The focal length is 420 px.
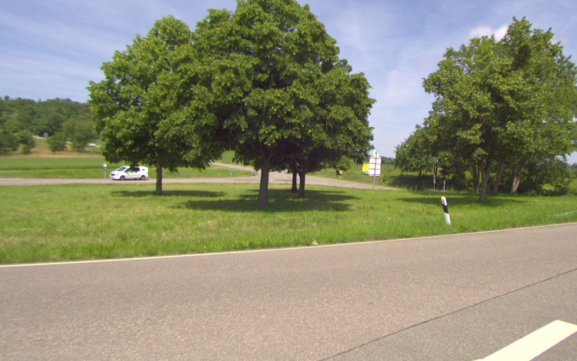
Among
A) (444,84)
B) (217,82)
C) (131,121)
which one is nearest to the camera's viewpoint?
(217,82)

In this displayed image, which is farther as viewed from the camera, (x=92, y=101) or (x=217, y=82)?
(x=92, y=101)

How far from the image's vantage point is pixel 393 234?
1043 cm

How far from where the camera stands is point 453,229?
11253 mm

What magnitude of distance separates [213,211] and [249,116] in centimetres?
488

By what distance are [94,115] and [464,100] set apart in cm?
2676

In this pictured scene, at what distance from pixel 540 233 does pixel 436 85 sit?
18112 mm

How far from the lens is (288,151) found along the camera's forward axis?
23.1 m

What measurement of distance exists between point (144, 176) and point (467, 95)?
48.4m

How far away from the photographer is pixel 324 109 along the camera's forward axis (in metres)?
19.1

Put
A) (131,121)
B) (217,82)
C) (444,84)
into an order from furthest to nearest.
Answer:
(131,121) → (444,84) → (217,82)

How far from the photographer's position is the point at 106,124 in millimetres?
29379

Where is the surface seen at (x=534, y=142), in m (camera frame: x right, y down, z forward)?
(14.10, -2.10, 23.16)

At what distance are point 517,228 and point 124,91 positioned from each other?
27.0 meters

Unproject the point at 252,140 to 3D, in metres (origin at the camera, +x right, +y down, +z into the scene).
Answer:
(-1.60, -1.71, 18.93)

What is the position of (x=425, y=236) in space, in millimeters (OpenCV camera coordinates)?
(3468, 1368, 10468)

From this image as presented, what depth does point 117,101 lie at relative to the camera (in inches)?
1247

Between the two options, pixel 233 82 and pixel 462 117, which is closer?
pixel 233 82

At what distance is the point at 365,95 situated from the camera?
2023 centimetres

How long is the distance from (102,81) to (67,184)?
19.4 metres

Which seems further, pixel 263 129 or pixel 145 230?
pixel 263 129

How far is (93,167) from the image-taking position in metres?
69.8

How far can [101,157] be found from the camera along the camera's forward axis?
101ft
